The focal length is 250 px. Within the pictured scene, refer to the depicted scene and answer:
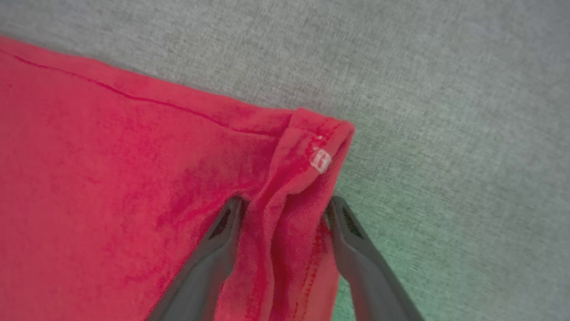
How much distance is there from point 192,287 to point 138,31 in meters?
0.102

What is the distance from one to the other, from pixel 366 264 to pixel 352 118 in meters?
0.057

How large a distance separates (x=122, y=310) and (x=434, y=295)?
0.132 meters

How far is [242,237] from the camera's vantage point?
0.097 m

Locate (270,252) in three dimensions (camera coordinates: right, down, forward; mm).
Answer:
(-6, 36, 96)

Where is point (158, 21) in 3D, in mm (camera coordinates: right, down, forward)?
(-53, -58, 101)

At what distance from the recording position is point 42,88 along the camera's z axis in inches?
3.93

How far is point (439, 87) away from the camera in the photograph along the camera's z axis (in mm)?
105

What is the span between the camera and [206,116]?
0.098 metres

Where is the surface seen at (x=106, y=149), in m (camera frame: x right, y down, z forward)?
(-0.074, -0.005, 0.099)

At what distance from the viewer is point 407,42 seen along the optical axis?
105 mm

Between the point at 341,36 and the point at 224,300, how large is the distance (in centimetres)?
11.8

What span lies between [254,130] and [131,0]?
0.078 metres

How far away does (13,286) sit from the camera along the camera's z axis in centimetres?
9.9

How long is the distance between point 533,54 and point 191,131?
0.152 meters

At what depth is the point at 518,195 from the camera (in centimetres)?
10.6

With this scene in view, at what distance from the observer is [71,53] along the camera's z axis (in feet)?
0.326

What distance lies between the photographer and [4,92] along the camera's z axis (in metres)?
0.099
